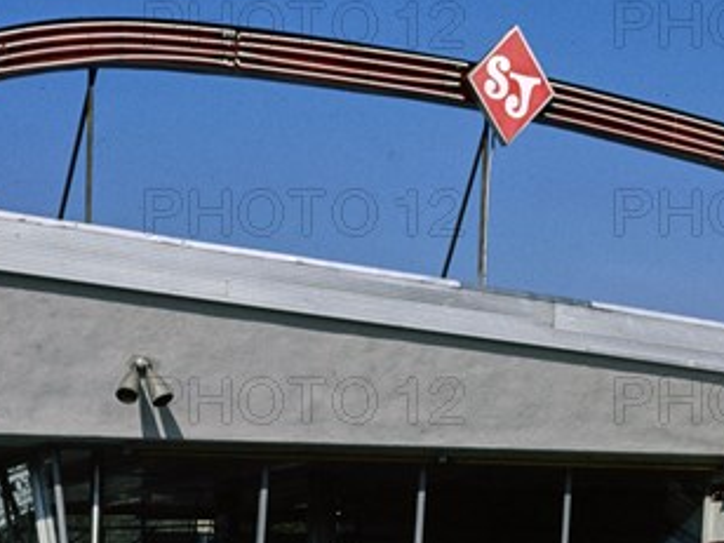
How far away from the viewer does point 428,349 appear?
61.3 ft

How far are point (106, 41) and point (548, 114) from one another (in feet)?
18.1

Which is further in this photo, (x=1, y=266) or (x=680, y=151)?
(x=680, y=151)

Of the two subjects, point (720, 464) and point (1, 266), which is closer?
point (1, 266)

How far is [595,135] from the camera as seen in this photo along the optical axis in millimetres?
23707

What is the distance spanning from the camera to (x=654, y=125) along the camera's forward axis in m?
23.9

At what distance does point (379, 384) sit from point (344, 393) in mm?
360

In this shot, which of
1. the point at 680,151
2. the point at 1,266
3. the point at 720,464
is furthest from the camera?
the point at 680,151

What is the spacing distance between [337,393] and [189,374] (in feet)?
4.86

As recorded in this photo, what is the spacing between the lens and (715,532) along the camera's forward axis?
20.3 metres

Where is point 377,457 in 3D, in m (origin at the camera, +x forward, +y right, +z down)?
(19.26, 0.15, 1.84)

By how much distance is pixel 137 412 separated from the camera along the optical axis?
18.0 metres

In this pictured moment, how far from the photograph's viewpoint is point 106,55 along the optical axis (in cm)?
2088

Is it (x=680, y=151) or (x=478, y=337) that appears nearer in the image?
(x=478, y=337)

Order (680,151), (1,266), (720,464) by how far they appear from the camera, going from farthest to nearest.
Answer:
(680,151) > (720,464) > (1,266)

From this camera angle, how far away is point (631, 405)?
769 inches

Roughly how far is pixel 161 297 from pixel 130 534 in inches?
101

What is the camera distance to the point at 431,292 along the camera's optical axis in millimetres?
18717

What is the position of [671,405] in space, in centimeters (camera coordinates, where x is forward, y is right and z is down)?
(1966, 314, 136)

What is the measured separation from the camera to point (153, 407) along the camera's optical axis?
18021 mm

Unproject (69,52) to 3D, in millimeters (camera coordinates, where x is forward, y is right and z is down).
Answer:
(20770, -3133, -2340)

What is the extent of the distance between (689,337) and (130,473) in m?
5.81

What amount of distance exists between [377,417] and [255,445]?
3.96 ft
